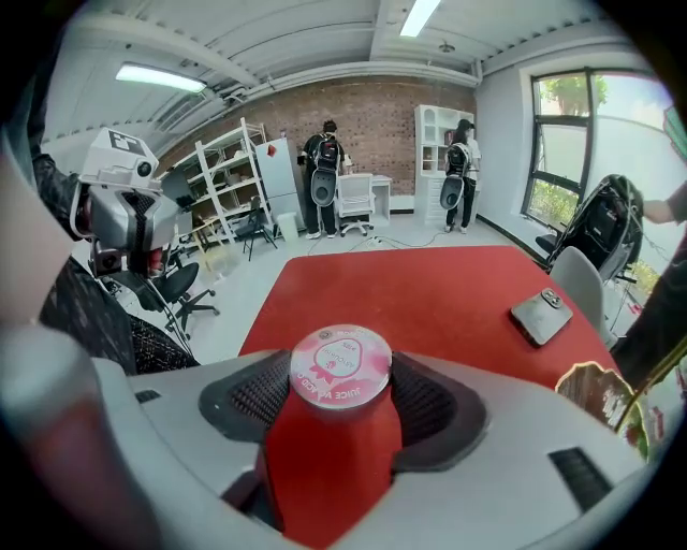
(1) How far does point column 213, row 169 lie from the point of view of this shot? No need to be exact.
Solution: 202 centimetres
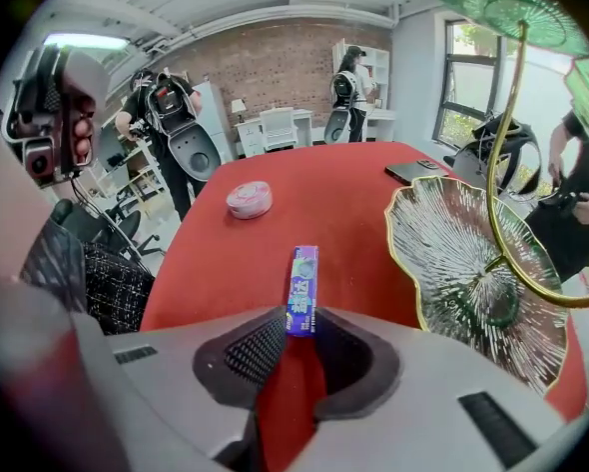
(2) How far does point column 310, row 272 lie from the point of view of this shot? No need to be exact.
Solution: 13 centimetres
